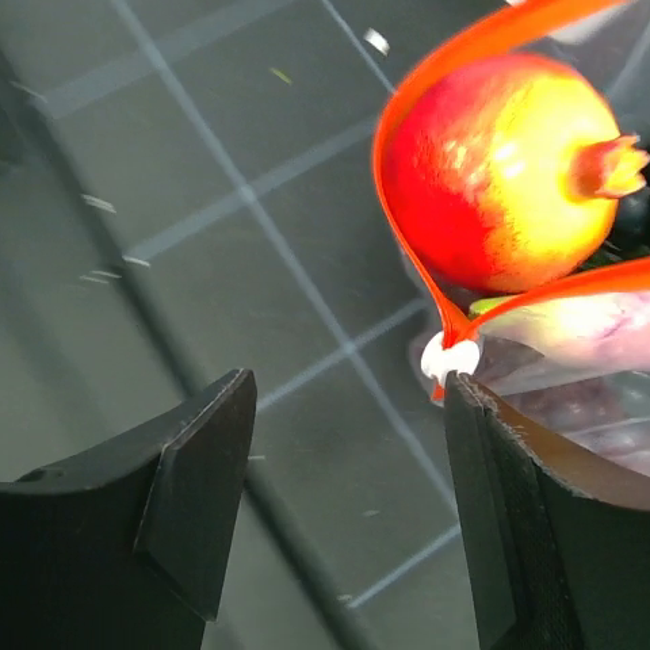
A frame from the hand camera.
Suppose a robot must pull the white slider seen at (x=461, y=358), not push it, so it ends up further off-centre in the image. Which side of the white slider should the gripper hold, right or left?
right

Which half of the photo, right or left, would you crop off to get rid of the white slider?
right

